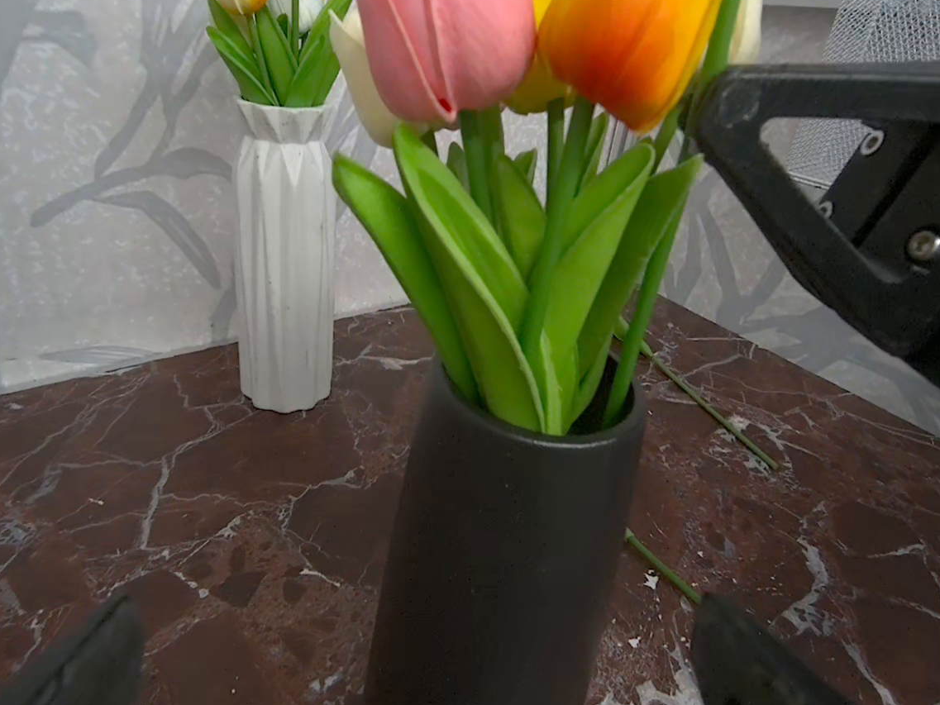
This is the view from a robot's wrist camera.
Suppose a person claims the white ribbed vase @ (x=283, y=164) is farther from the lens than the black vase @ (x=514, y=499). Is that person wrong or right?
right
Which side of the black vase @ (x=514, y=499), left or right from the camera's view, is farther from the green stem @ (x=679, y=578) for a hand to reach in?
left
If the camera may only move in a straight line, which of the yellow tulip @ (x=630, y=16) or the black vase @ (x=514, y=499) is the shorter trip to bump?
the yellow tulip
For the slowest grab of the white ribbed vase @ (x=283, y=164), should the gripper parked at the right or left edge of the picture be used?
right
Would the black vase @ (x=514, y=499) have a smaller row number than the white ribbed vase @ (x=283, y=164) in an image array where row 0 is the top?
no
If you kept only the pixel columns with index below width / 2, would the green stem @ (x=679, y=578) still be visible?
no
